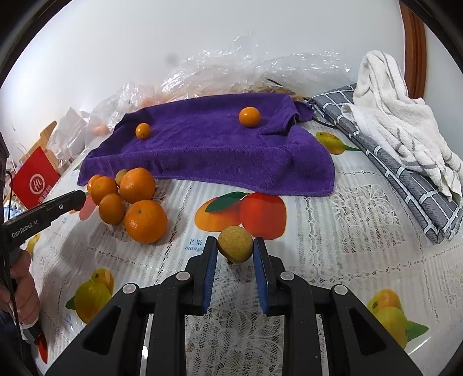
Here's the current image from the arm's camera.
From the wrist camera view, can you tell which is longer in reality, the orange located at (145, 219) or the small yellow fruit located at (235, 240)?
[A] the small yellow fruit [B] the orange
Answer:
[B] the orange
Relative to the orange located at (145, 219), which way is the small yellow fruit located at (235, 240) in the photo: right or left?
[A] right [B] left
Answer:
[A] right
In the image, going from the orange located at (145, 219) to the purple towel located at (198, 140), is the direction up or down?
[A] up [B] down
Answer:
[A] up
Against the small yellow fruit located at (235, 240), is the purple towel located at (198, 140) down or up in the picture?
[A] down [B] up
Answer:
[B] up
If the gripper picked up the small yellow fruit located at (235, 240), would it bring it closer to the camera or farther from the camera to place it at the purple towel located at (198, 140)?
[A] closer [B] farther
Answer:
[B] farther
quick depth q: does the orange located at (145, 219) need to go farther from the cam or closer to the cam to get to the purple towel located at (198, 140)?
[A] closer [B] farther
Answer:
[B] farther
